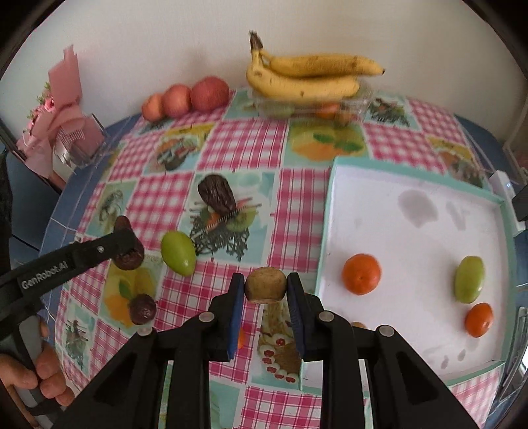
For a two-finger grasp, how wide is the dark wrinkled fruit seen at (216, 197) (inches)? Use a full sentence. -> For the dark wrinkled fruit seen at (216, 197), the width is 1.4 in.
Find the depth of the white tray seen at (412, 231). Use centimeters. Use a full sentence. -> From where the picture was taken, the white tray seen at (412, 231) is about 17.6 cm away.
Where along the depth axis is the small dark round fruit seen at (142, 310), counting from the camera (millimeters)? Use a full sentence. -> The camera is separated from the small dark round fruit seen at (142, 310) by 177 mm.
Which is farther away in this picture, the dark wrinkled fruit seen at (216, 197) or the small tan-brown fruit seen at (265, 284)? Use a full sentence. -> Between the dark wrinkled fruit seen at (216, 197) and the small tan-brown fruit seen at (265, 284), the one lying at greater depth is the dark wrinkled fruit.
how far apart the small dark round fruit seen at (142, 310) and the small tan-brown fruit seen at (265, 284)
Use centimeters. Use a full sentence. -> Going straight from the small dark round fruit seen at (142, 310) to the small tan-brown fruit seen at (265, 284) covers 15.7 cm.
